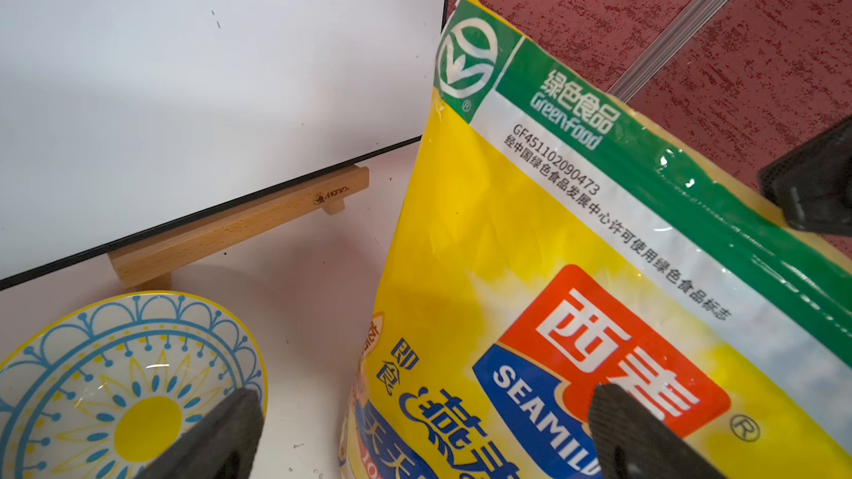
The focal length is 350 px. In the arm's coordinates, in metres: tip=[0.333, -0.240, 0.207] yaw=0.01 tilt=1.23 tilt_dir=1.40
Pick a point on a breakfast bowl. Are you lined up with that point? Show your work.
Breakfast bowl: pixel (40, 381)
Spot straight below the gripper: (293, 478)
Error right in the image ≈ -0.139 m
Error up in the image ≈ 0.029 m
Image right, in the arm's axes = (cos(yaw), sin(yaw)) = (cos(0.01), sin(0.01)) = (1.000, 0.010)
Image up, in the arm's axes = (-sin(yaw), cos(yaw)) = (-0.010, 1.000)
Move = error right * image right + error up * image up = -0.139 * (1.000, 0.010) + 0.029 * (-0.010, 1.000) = (-0.139, 0.028) m
New position = tip + move = (0.333, -0.240) + (-0.139, 0.028) = (0.194, -0.212) m
Distance to move = sqrt((-0.139)^2 + 0.028^2) = 0.142 m
Lined up (within 0.02 m)? 0.142 >= 0.02, so no
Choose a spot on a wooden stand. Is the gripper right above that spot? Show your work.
Wooden stand: pixel (239, 229)
Spot straight below the gripper: (293, 478)
Error right in the image ≈ -0.079 m
Error up in the image ≈ 0.129 m
Image right, in the arm's axes = (cos(yaw), sin(yaw)) = (cos(0.01), sin(0.01)) = (1.000, 0.010)
Image up, in the arm's axes = (-sin(yaw), cos(yaw)) = (-0.010, 1.000)
Move = error right * image right + error up * image up = -0.079 * (1.000, 0.010) + 0.129 * (-0.010, 1.000) = (-0.080, 0.128) m
New position = tip + move = (0.333, -0.240) + (-0.080, 0.128) = (0.253, -0.112) m
Distance to move = sqrt((-0.080)^2 + 0.128^2) = 0.151 m
Lined up (within 0.02 m)? 0.151 >= 0.02, so no
